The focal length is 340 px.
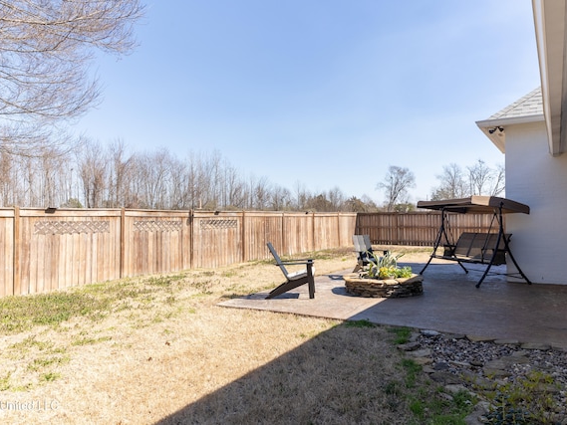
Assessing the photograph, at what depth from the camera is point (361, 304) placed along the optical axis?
499 cm

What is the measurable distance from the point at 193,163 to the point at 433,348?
1487 centimetres

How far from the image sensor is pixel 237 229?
1068cm

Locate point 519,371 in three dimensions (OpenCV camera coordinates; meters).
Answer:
(1.86, 1.26, 2.65)

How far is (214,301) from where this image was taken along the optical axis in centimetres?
557

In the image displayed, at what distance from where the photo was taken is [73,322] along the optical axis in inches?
176

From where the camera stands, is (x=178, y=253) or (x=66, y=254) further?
(x=178, y=253)

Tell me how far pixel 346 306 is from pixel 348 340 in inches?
58.2

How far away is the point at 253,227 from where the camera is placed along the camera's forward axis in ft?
37.1

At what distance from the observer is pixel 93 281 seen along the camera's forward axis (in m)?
7.30

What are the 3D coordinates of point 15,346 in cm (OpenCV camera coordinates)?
(-276, 139, 357)

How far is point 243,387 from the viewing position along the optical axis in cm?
256

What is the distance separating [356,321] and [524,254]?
4.71 metres

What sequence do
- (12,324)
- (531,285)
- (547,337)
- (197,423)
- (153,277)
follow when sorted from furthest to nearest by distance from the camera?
(153,277), (531,285), (12,324), (547,337), (197,423)

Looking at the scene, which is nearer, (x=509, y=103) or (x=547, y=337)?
(x=547, y=337)

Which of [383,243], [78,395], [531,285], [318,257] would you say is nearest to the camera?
[78,395]

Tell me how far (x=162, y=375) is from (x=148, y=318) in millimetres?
1983

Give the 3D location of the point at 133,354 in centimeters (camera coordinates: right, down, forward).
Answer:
(-145, 138, 332)

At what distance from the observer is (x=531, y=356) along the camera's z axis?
2.94 metres

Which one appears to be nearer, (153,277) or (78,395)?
(78,395)

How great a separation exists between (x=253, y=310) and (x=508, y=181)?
579 centimetres

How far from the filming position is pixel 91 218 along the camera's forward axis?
7324 millimetres

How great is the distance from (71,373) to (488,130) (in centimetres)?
801
